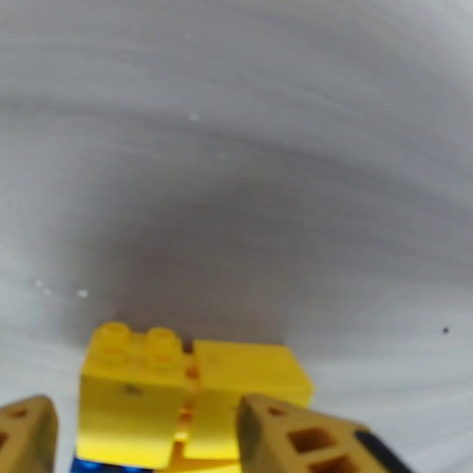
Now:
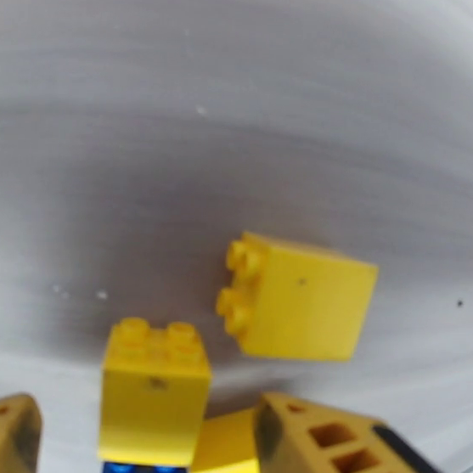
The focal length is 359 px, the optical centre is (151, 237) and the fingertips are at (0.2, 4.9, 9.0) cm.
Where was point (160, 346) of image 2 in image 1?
[140, 353]
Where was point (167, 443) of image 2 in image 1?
[140, 446]
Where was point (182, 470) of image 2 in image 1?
[148, 471]
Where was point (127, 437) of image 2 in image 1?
[102, 438]
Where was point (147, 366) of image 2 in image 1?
[124, 373]
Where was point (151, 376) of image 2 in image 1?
[128, 383]
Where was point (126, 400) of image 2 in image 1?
[103, 404]
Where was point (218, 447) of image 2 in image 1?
[188, 452]
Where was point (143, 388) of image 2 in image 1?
[119, 394]
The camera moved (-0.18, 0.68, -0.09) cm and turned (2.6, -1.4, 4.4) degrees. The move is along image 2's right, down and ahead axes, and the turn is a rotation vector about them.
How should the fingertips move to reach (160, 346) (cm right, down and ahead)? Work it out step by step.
Same point in image 1: (140, 353)
Lens distortion: small
Corrected for the turn = (140, 353) rotated by (-2.6, 1.4, -4.4) degrees = (158, 371)
Shift in y = 371 - 346 = 25 px
Pixels from centre = 371 - 237 = 134 px
Depth = (focal length * move down - pixels from centre * move ahead) / shift = (359 * 0.68 - 134 * (-0.09)) / 25 = (244.12 - (-12.06)) / 25 = 256.18 / 25 = 10.2 cm
Right of the camera = (x - centre x) * depth / focal length = (160 - 151) * 10.2 / 359 = 0.3 cm
Down from the camera = (y - centre y) * depth / focal length = (346 - 237) * 10.2 / 359 = 3.1 cm
From the fingertips = (right, down, depth) - fingertips = (0.3, 3.1, 10.2) - (0.2, 4.9, 9.0) = (0.1, -1.8, 1.2) cm
If I closed now, would that point be between the fingertips? no
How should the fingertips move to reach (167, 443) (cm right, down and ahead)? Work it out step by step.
Same point in image 1: (140, 446)
Lens distortion: too large to triangulate
Estimated depth ~ 9.7 cm
Right of the camera ~ 0.5 cm
Down from the camera ~ 6.4 cm
From the fingertips = (right, down, depth) - fingertips = (0.5, 6.4, 9.7) - (0.2, 4.9, 9.0) = (0.3, 1.5, 0.7) cm
If I closed now, would that point be between the fingertips? maybe
